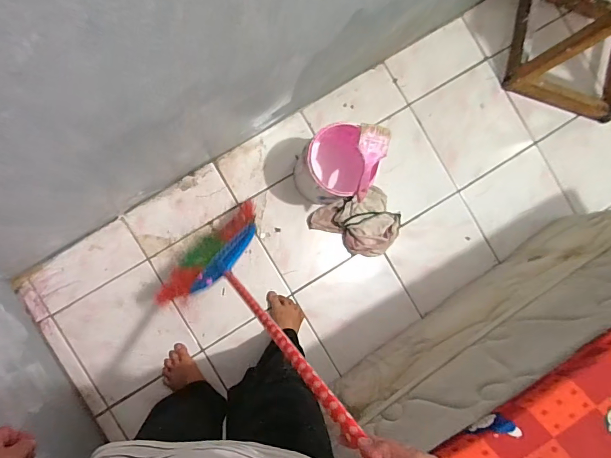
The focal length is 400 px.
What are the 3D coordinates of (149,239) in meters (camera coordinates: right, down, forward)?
(-0.411, 0.029, 0.995)

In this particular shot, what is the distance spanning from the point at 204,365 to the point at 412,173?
783 millimetres

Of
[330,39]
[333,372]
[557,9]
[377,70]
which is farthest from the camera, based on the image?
[557,9]

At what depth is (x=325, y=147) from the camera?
1.051 m

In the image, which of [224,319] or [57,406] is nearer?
[57,406]

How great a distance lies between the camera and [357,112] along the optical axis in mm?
1166

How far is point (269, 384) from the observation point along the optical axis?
94.4 centimetres

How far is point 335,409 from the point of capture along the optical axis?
458 millimetres

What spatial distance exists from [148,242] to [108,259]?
0.112 meters

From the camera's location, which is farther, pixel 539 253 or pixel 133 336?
pixel 539 253

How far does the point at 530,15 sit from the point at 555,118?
0.293m

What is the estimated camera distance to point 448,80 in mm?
1200

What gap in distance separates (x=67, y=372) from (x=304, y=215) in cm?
73.7

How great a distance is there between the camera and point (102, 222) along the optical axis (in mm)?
951

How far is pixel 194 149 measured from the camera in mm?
896

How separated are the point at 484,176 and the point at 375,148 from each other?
0.431 m

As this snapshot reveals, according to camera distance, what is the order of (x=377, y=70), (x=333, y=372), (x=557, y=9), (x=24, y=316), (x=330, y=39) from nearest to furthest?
(x=330, y=39), (x=24, y=316), (x=333, y=372), (x=377, y=70), (x=557, y=9)

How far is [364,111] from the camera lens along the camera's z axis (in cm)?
117.3

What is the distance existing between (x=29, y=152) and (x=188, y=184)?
592mm

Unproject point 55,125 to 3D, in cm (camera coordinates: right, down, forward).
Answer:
(-28.9, -11.9, 42.9)

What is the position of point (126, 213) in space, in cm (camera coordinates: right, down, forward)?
(-47.0, -3.8, 98.5)

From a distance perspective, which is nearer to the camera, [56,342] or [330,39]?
[330,39]

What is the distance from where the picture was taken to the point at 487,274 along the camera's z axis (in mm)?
1184
